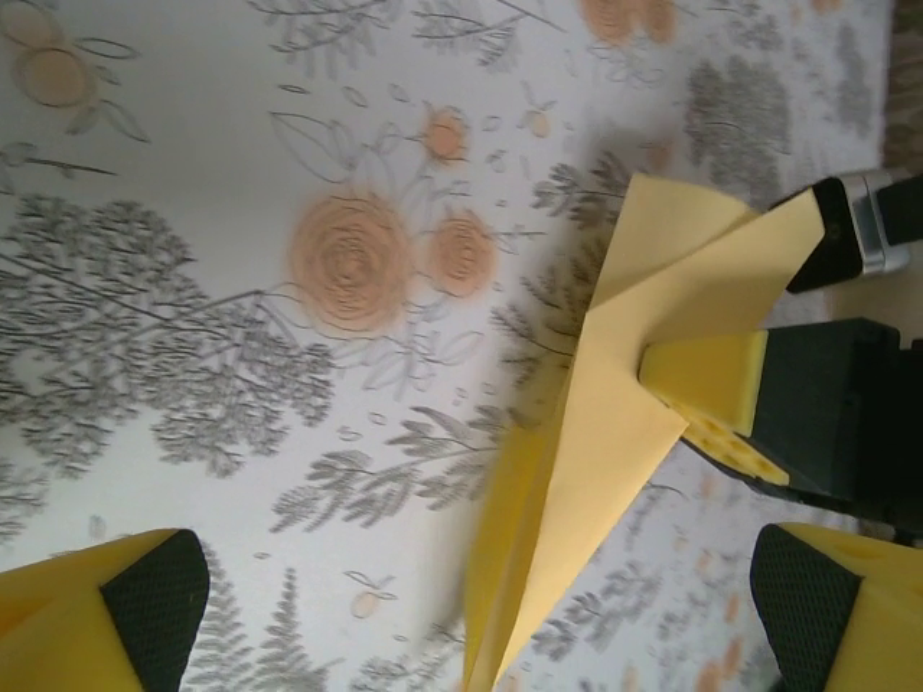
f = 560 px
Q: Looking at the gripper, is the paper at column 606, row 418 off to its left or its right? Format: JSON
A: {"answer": "right"}
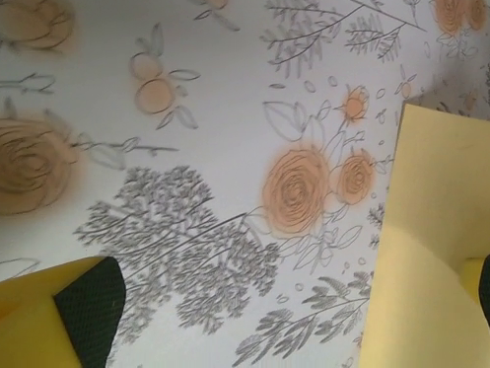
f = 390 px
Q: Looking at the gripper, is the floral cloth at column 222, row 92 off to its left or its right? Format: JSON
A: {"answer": "left"}
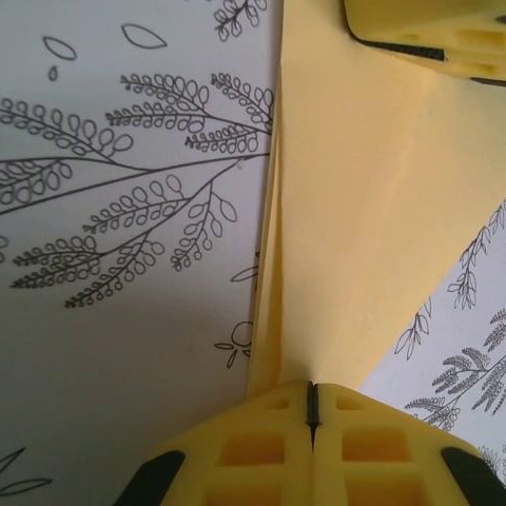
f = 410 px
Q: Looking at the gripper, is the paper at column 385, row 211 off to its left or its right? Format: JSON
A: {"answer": "right"}
